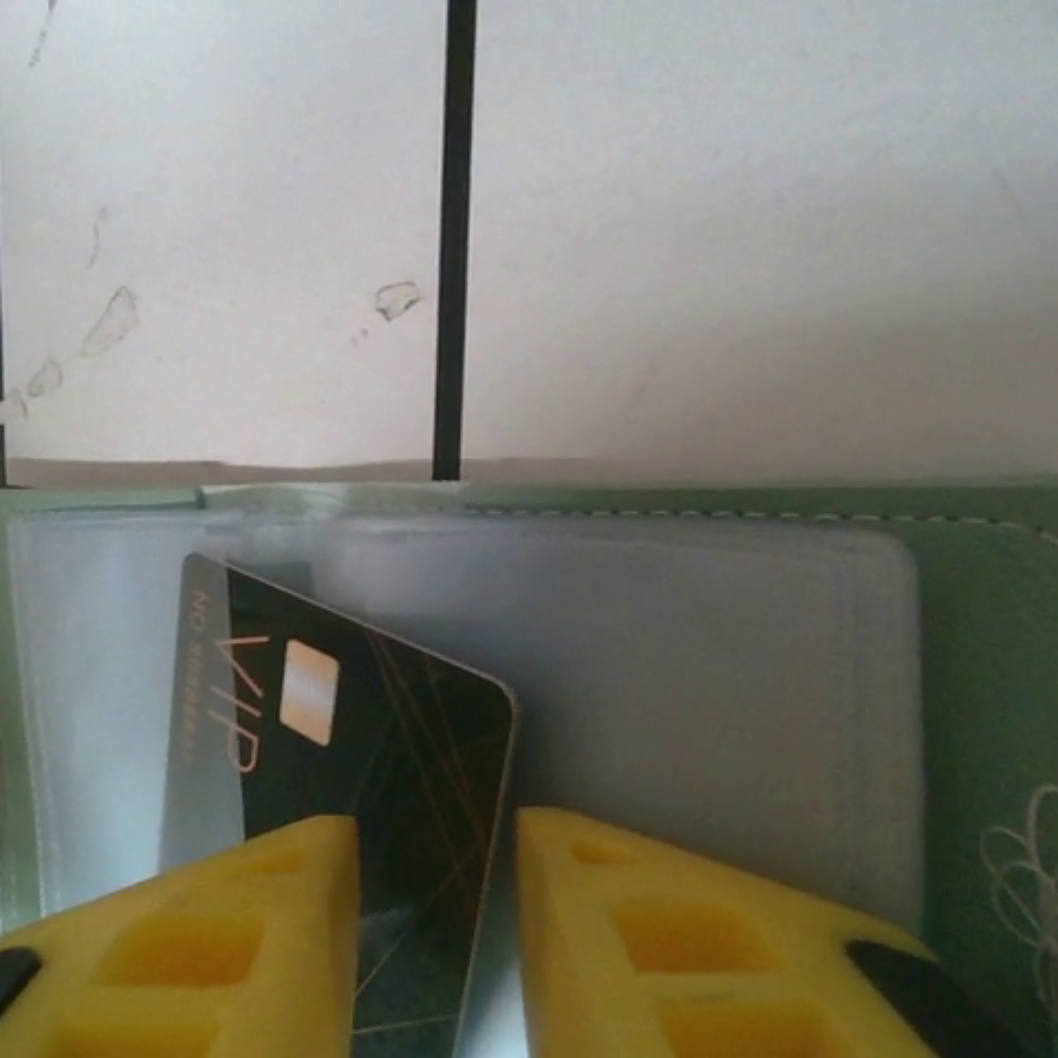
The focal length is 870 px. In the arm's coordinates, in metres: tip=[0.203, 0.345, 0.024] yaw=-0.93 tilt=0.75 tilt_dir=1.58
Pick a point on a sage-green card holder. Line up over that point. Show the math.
Sage-green card holder: at (1012, 728)
Going straight down, the gripper lands at: (458, 846)
Offset right in the image ≈ 0.050 m
Offset up in the image ≈ 0.019 m
Image right, in the arm's axes = (cos(yaw), sin(yaw)) = (cos(-0.93), sin(-0.93)) = (0.598, -0.802)
Image up, in the arm's axes = (-sin(yaw), cos(yaw)) = (0.802, 0.598)
Move = offset right × image right + offset up × image up = 0.050 × (0.598, -0.802) + 0.019 × (0.802, 0.598) = (0.045, -0.029) m
Goal = tip + move = (0.203, 0.345) + (0.045, -0.029) = (0.248, 0.316) m
Length of the move = √(0.045² + (-0.029)²) = 0.054 m
Lined up before the move (within 0.02 m)? 0.054 ≥ 0.02, so no
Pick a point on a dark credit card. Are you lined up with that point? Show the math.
Dark credit card: at (373, 708)
Going straight down, the gripper lands at: (458, 846)
Offset right in the image ≈ -0.012 m
Offset up in the image ≈ 0.014 m
Image right, in the arm's axes = (cos(yaw), sin(yaw)) = (cos(-0.93), sin(-0.93)) = (0.598, -0.802)
Image up, in the arm's axes = (-sin(yaw), cos(yaw)) = (0.802, 0.598)
Move = offset right × image right + offset up × image up = -0.012 × (0.598, -0.802) + 0.014 × (0.802, 0.598) = (0.004, 0.018) m
Goal = tip + move = (0.203, 0.345) + (0.004, 0.018) = (0.207, 0.363) m
Length of the move = √(0.004² + 0.018²) = 0.018 m
Lined up (within 0.02 m)? 0.018 < 0.02, so yes
